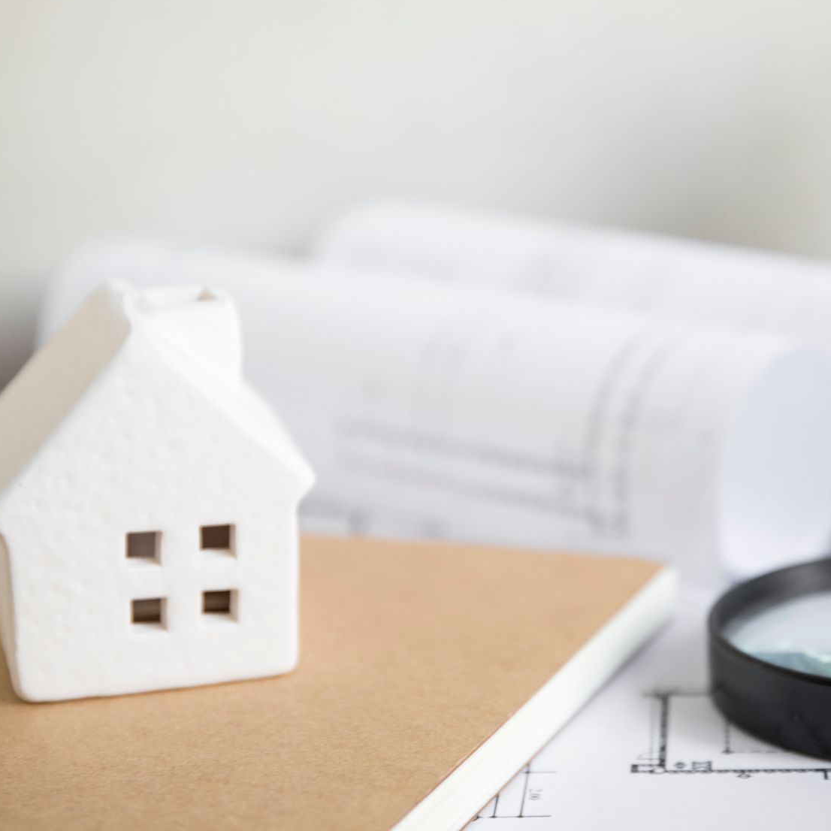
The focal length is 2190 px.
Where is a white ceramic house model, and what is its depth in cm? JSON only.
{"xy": [137, 503], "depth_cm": 43.7}
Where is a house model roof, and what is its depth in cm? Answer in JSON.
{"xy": [92, 352], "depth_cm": 44.1}
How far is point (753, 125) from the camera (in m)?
0.773
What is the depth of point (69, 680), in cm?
44.3
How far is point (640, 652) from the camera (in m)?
0.501
